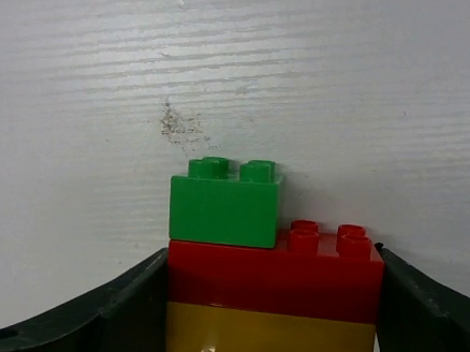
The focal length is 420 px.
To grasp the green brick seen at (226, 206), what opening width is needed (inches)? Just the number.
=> 1.2
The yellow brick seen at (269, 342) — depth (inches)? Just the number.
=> 4.9
